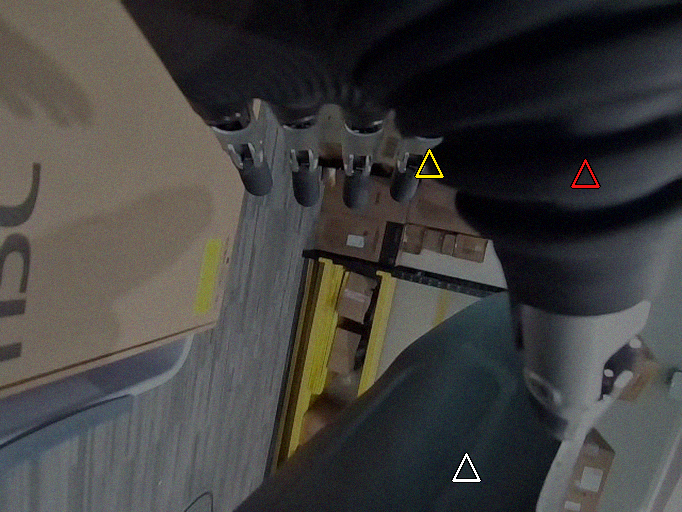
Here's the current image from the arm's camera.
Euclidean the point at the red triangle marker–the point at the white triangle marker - 10.7 centimeters
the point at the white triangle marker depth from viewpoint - 11.8 centimeters
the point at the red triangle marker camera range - 5.2 centimeters
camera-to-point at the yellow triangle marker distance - 7.8 centimeters
